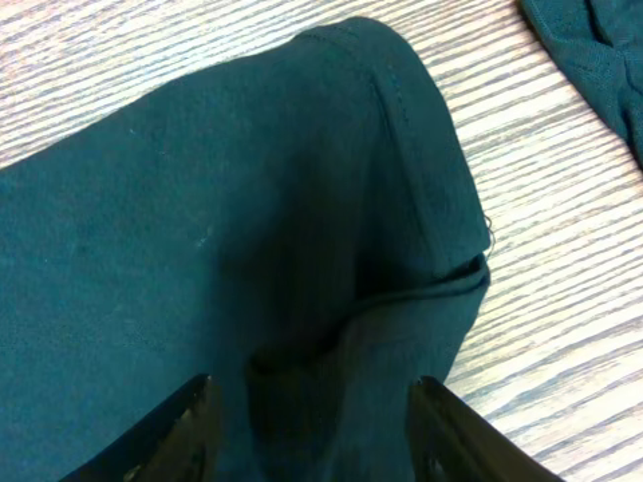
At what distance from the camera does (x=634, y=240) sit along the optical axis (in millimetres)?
163

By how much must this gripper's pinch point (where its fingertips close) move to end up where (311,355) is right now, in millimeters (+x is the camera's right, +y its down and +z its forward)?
(-1, 4, 53)

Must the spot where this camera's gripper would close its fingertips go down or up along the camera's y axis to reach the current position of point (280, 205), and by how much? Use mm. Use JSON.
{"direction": "up", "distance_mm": 46}

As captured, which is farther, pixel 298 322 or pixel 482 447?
pixel 298 322

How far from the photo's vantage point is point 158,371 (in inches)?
5.92

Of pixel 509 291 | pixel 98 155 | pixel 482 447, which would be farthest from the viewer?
pixel 509 291

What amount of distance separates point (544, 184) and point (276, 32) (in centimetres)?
11.2

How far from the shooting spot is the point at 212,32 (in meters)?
0.154

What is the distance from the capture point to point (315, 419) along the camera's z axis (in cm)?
14.7

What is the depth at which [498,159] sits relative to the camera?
0.160 metres

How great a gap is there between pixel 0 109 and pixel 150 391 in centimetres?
11.4

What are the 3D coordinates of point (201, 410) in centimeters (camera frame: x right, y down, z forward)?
(-2.3, 3.2, 8.3)

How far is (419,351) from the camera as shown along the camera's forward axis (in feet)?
0.473

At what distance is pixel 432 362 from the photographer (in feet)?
0.481

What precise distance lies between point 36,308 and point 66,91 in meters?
0.077

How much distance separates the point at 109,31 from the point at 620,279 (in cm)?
20.7

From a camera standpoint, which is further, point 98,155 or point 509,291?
point 509,291

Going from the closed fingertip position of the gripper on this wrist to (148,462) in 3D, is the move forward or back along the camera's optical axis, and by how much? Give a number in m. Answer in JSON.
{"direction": "back", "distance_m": 0.036}

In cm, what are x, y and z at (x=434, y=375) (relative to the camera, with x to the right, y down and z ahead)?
(3.8, 4.6, 14.9)

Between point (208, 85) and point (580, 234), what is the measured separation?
5.59 inches

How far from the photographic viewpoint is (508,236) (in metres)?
0.160

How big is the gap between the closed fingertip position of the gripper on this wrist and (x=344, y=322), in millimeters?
52

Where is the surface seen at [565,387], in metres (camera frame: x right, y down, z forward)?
(0.091, 0.055, 0.163)

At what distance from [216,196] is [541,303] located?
124 millimetres

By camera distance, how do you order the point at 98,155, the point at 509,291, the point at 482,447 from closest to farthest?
1. the point at 482,447
2. the point at 98,155
3. the point at 509,291

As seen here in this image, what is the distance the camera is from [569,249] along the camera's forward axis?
0.162 meters

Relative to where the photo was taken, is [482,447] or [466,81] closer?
[482,447]
